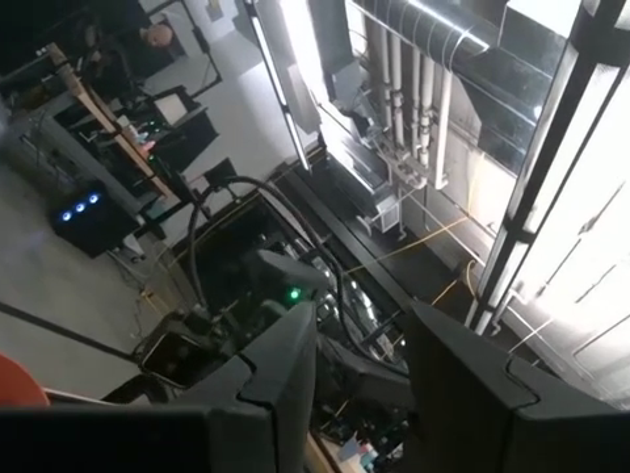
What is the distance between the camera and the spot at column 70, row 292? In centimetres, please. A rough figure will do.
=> 285 centimetres
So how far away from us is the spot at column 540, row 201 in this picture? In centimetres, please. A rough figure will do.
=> 199 centimetres
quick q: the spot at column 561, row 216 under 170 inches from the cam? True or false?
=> True
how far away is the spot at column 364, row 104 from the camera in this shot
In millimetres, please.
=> 4255 millimetres
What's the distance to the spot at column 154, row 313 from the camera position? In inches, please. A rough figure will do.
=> 159 inches
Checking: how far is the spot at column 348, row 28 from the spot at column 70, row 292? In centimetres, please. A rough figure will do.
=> 302 centimetres
